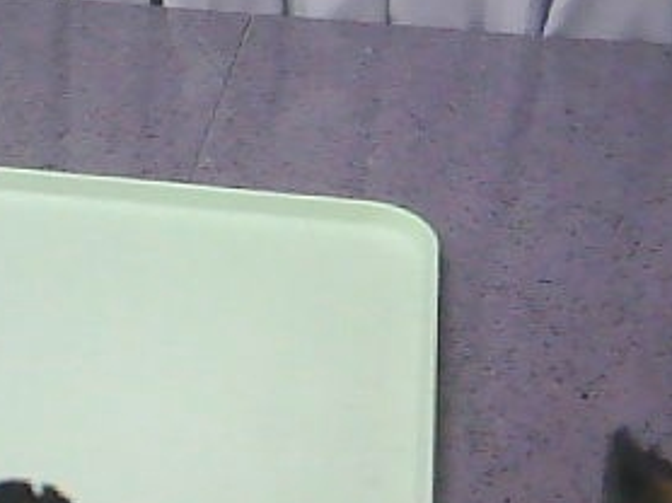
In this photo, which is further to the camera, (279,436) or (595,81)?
(595,81)

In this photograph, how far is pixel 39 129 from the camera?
632 mm

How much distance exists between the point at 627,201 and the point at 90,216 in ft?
0.871

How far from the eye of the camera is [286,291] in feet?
1.686

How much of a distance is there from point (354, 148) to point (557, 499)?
261 mm

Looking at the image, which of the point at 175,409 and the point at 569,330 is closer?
the point at 175,409

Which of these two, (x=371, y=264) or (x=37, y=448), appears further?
(x=371, y=264)

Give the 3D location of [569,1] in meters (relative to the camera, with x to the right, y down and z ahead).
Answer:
(0.148, -0.159, 0.761)

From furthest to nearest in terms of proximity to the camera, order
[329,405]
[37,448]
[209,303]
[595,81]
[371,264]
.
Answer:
[595,81] → [371,264] → [209,303] → [329,405] → [37,448]

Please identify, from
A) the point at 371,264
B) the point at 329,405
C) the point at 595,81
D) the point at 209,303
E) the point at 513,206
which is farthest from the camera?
the point at 595,81

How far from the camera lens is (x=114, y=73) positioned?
694mm

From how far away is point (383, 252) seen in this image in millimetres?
546

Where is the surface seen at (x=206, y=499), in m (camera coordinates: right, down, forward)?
(-0.045, 0.086, 0.413)

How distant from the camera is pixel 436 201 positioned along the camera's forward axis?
1.943 ft

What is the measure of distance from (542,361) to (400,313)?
6.3 centimetres

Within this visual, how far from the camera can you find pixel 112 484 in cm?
41.6

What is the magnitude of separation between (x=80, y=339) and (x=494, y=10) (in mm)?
409

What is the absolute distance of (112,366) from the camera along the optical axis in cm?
46.5

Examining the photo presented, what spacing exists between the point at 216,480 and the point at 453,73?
370 mm

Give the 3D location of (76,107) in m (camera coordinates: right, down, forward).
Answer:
(-0.144, -0.080, 0.656)

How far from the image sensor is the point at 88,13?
0.765 m

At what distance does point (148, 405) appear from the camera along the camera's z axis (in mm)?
449

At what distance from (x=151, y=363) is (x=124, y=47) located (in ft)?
1.030
